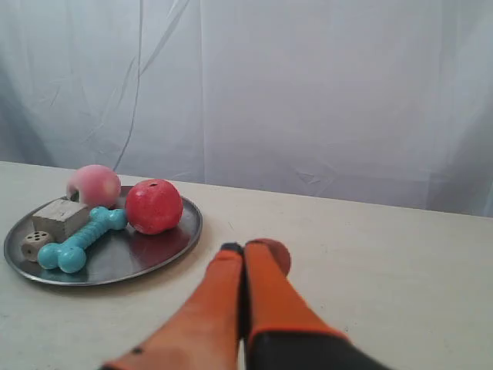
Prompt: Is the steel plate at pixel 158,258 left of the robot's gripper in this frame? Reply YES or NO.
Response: YES

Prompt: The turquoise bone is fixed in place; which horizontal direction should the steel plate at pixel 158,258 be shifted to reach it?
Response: left

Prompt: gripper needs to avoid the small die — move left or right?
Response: right

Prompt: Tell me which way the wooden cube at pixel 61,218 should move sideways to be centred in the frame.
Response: right

